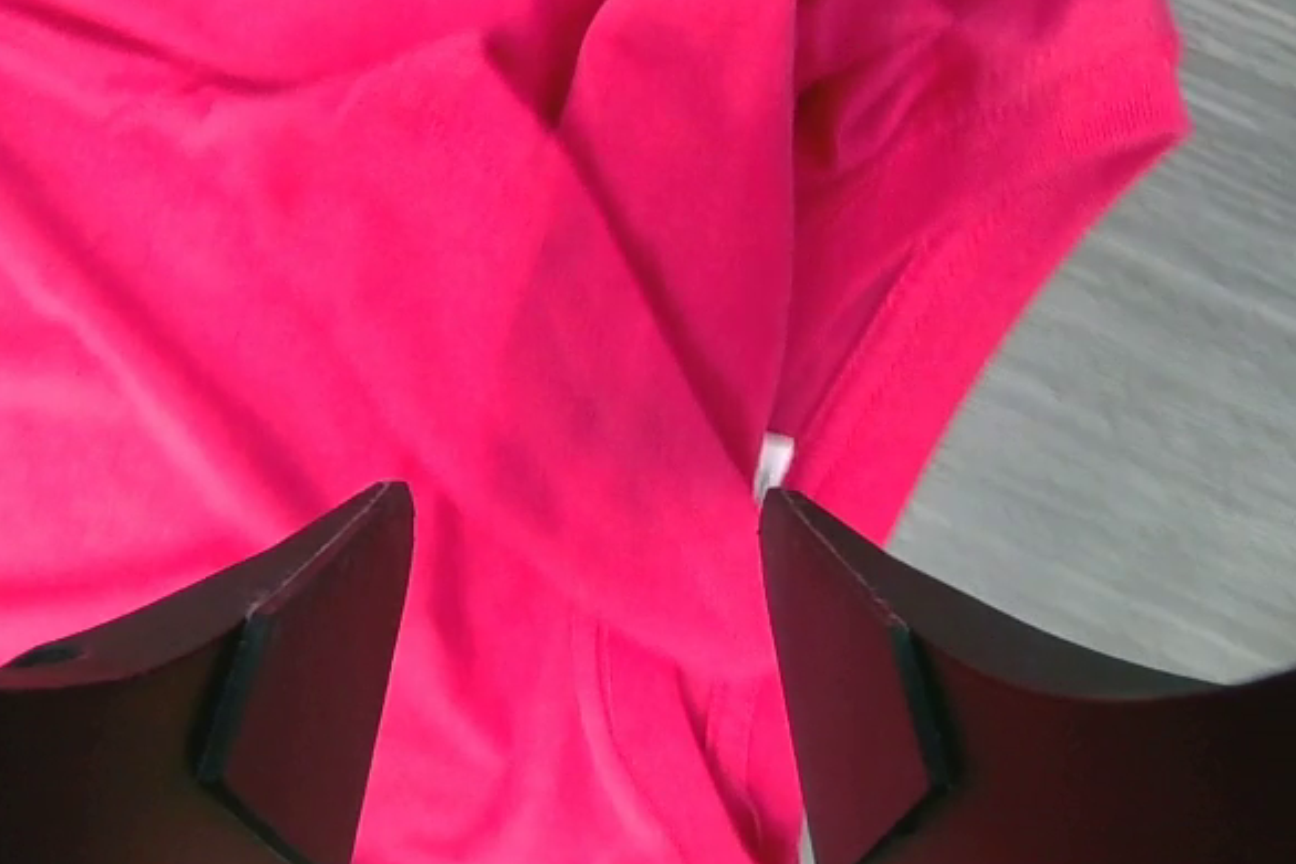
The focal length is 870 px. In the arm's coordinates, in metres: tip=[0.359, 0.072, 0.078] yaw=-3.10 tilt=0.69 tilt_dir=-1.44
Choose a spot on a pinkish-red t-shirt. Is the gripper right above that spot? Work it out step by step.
Pinkish-red t-shirt: pixel (514, 193)
Going straight down, the gripper lands at: (600, 448)
Offset right in the picture: about -0.018 m
Offset up in the picture: about 0.055 m
Picture right, in the arm's axes = (cos(yaw), sin(yaw)) = (cos(-3.10), sin(-3.10)) = (-0.999, -0.042)
Picture up, in the arm's axes = (-sin(yaw), cos(yaw)) = (0.042, -0.999)
Move = offset right * picture right + offset up * picture up = -0.018 * (-0.999, -0.042) + 0.055 * (0.042, -0.999) = (0.020, -0.054) m
Goal = tip + move = (0.359, 0.072) + (0.020, -0.054) = (0.379, 0.018) m
Distance to move = sqrt(0.020^2 + (-0.054)^2) = 0.058 m
Lined up (within 0.02 m)? 0.058 >= 0.02, so no
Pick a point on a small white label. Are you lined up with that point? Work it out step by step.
Small white label: pixel (775, 462)
Going straight down, the gripper lands at: (600, 448)
Offset right in the picture: about 0.039 m
Offset up in the picture: about -0.006 m
Picture right, in the arm's axes = (cos(yaw), sin(yaw)) = (cos(-3.10), sin(-3.10)) = (-0.999, -0.042)
Picture up, in the arm's axes = (-sin(yaw), cos(yaw)) = (0.042, -0.999)
Move = offset right * picture right + offset up * picture up = 0.039 * (-0.999, -0.042) + (-0.006) * (0.042, -0.999) = (-0.039, 0.004) m
Goal = tip + move = (0.359, 0.072) + (-0.039, 0.004) = (0.320, 0.076) m
Distance to move = sqrt((-0.039)^2 + 0.004^2) = 0.039 m
Lined up (within 0.02 m)? 0.039 >= 0.02, so no
